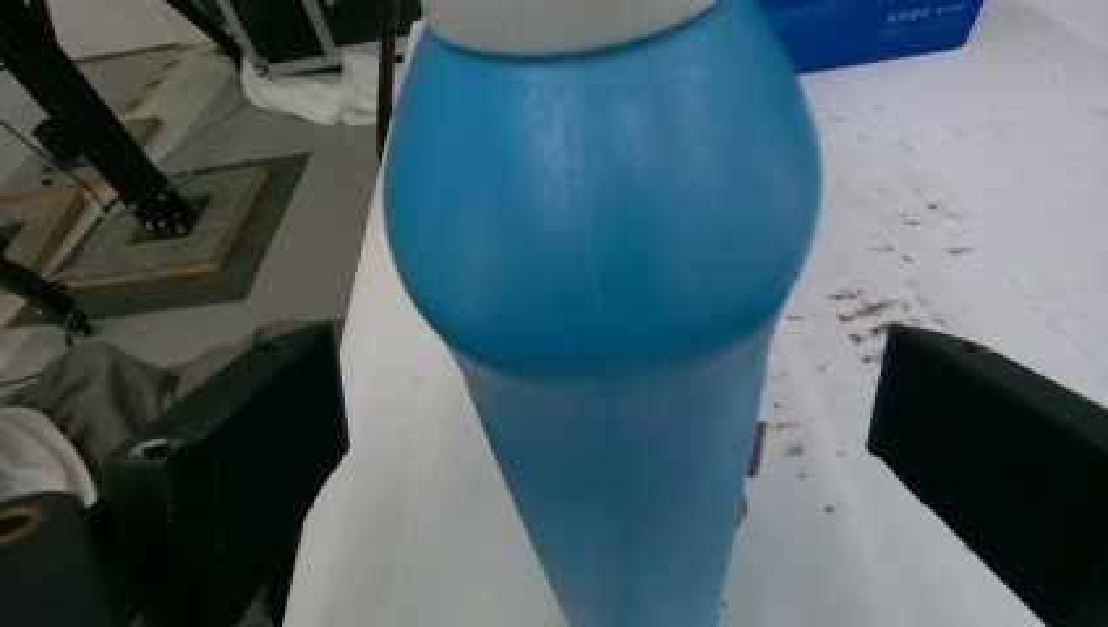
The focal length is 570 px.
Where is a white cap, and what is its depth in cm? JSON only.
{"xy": [503, 27], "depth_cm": 5.0}
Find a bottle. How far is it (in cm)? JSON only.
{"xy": [602, 168], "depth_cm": 5.0}
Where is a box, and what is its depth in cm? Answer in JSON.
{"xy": [837, 32], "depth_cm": 35.3}
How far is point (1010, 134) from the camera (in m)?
0.304
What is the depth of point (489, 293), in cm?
5.4
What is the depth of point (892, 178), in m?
0.293
